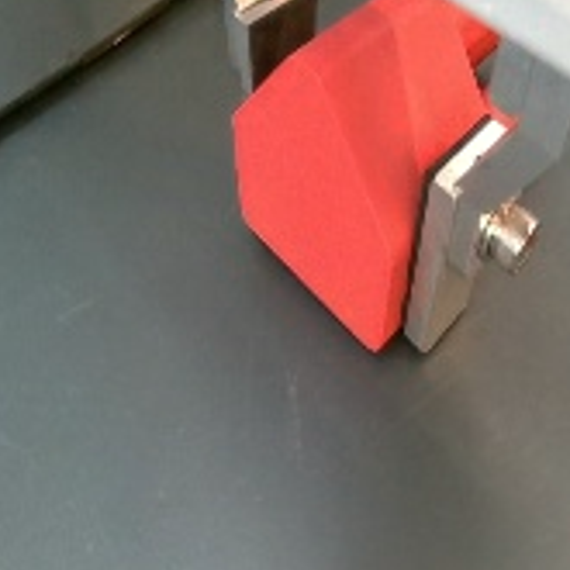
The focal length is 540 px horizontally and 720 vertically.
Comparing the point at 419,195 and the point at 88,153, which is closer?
the point at 419,195

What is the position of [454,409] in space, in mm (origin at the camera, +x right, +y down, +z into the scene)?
(41, 22, 127)

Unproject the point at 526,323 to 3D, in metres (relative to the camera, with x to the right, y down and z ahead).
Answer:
(0.063, 0.007, 0.137)

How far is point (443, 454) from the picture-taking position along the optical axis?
121 mm

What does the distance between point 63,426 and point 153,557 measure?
0.123ft

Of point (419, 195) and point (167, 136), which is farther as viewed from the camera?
point (167, 136)

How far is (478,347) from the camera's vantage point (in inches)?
5.33

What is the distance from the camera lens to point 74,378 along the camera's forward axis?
0.469 feet

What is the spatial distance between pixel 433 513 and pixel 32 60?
6.91 inches

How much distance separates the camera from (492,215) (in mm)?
110

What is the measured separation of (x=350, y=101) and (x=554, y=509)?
80 millimetres

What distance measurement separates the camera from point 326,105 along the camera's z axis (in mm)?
117

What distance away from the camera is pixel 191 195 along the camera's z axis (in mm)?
175

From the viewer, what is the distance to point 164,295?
0.506ft

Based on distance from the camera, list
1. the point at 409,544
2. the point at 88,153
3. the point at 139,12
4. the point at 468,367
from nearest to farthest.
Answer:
the point at 409,544
the point at 468,367
the point at 88,153
the point at 139,12

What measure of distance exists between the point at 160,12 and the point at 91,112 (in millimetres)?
49

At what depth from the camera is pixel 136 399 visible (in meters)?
0.138

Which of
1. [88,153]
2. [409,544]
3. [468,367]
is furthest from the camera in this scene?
[88,153]

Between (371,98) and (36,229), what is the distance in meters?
0.111

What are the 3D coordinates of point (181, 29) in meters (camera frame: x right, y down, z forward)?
(-0.041, -0.076, 0.225)

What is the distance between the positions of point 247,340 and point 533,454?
7.4 centimetres

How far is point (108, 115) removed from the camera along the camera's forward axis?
0.200 metres

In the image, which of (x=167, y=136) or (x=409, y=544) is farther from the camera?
(x=167, y=136)
